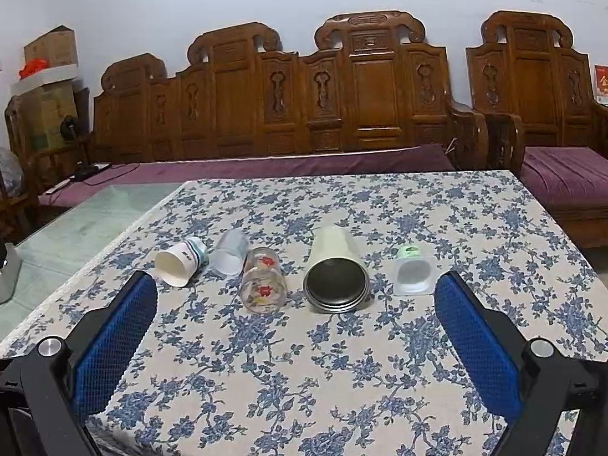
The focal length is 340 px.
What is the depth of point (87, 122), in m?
2.05
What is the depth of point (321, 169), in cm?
138.0
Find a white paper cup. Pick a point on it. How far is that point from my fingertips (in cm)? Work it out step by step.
Where the fingertips would meet: pixel (297, 274), depth: about 12.9 cm
White paper cup: pixel (181, 260), depth: about 53.5 cm
Forward = object depth - fingertip depth = 53.5 - 12.9 = 40.6 cm
Right of the fingertips: about -19.0 cm
Down from the fingertips: about 9.7 cm
Total distance = sqrt(forward^2 + right^2 + down^2) = sqrt(40.6^2 + (-19.0)^2 + 9.7^2) = 45.9 cm
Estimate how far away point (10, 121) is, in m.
1.66
